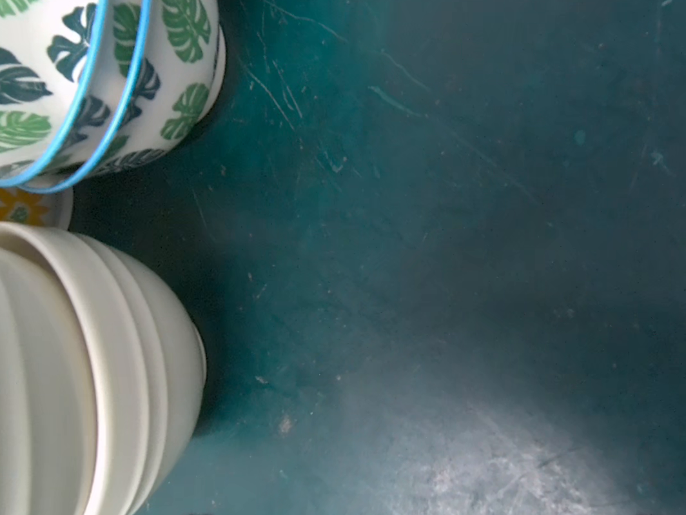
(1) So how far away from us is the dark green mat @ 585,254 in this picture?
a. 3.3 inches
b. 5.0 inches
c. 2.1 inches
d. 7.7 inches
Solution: b
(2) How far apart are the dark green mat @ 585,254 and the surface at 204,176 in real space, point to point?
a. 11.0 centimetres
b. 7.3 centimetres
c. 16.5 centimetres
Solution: c
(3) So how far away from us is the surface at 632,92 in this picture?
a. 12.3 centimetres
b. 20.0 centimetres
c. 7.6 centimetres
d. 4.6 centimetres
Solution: a
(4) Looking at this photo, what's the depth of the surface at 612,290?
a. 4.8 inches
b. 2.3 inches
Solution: a
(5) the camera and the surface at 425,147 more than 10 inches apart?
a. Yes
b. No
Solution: b
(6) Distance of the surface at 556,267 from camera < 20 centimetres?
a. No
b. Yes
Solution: b
